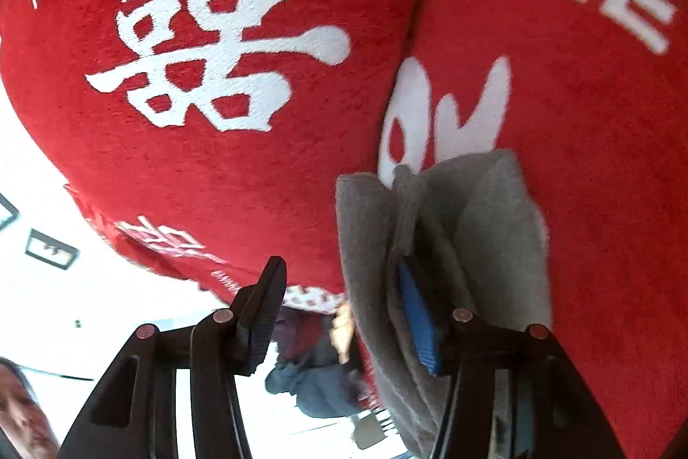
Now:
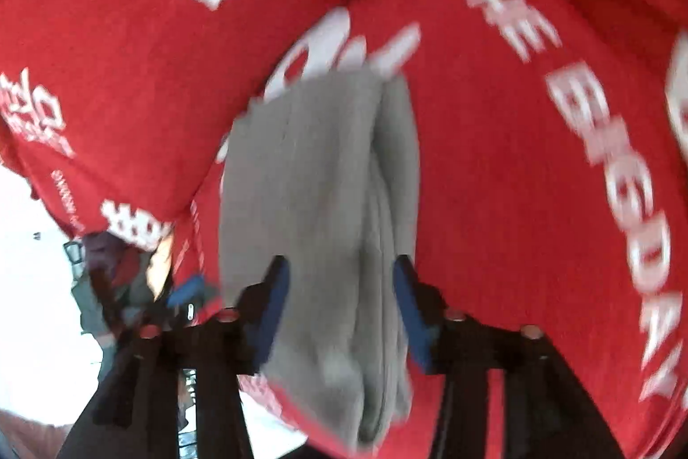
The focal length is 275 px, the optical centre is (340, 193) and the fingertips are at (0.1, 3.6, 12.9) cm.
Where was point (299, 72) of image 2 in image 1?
[402, 146]
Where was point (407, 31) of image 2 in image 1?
[496, 67]
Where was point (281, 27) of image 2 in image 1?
[353, 114]
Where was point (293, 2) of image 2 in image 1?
[345, 84]
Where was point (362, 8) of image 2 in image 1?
[427, 51]
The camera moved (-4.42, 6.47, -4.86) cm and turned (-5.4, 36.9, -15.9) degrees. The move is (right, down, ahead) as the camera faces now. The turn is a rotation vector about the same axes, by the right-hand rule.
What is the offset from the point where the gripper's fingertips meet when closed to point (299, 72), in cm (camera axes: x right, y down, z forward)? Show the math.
Same point in image 1: (402, 146)
Lens distortion: small
Corrected for the turn = (402, 146) rotated by (5.4, -36.9, 15.9) degrees = (234, 109)
Disparity in x = 234 - 299 = -65 px
Pixels from centre = 234 - 340 = -106 px
Depth = (focal length · move right - pixels from centre · move ahead) / disparity = (275 · (-4.42) - (-106) · (-4.86)) / (-65) = (-1215.5 - 515.16) / (-65) = -1730.66 / (-65) = 26.6 cm
Right of the camera ≈ -4.3 cm
Down from the camera ≈ -12.6 cm
Offset = (right, down, depth) - fingertips = (-4.3, -12.6, 26.6) - (0.1, 3.6, 12.9) = (-4.4, -16.2, 13.7) cm
If I closed now, would that point be between the fingertips? no
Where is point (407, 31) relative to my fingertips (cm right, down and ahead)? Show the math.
Same point in image 1: (496, 67)
Lens distortion: too large to triangulate
Depth ≈ 17.8 cm
Right of the camera ≈ 5.1 cm
Down from the camera ≈ -12.3 cm
Offset = (right, down, depth) - fingertips = (5.1, -12.3, 17.8) - (0.1, 3.6, 12.9) = (5.0, -15.9, 4.9) cm
If I closed now, would that point be between the fingertips? no
